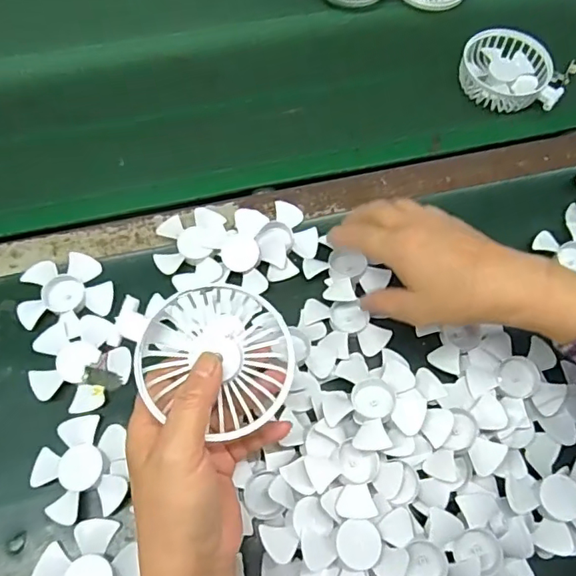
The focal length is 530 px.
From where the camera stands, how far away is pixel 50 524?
14.96 inches

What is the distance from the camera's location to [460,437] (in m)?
0.386

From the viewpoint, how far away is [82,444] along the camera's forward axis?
0.394m

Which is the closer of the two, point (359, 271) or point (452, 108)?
point (359, 271)

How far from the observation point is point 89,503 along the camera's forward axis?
1.244 feet

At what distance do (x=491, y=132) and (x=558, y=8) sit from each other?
0.668ft

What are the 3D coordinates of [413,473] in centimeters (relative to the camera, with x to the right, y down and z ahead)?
(9.2, 13.5, 38.2)

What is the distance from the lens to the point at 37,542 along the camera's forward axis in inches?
14.80

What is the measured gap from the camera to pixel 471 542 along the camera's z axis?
1.213 ft

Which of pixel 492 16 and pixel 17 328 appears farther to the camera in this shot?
pixel 492 16

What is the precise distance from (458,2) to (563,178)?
0.256m

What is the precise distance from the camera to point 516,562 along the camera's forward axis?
14.47 inches

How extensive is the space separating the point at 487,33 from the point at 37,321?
523 mm

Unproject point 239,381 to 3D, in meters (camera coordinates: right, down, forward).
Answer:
(-0.031, 0.061, 0.343)

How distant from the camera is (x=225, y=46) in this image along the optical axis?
1.993 ft

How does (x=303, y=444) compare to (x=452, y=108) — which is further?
(x=452, y=108)

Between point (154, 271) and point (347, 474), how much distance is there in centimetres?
22.7

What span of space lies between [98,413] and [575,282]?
0.350 meters

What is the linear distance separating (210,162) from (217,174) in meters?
0.016

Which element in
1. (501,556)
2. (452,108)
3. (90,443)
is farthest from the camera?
(452,108)

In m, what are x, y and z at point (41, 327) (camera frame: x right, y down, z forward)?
(-0.196, 0.031, 0.432)

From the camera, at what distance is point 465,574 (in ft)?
1.156

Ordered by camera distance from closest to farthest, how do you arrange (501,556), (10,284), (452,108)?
(501,556) → (10,284) → (452,108)
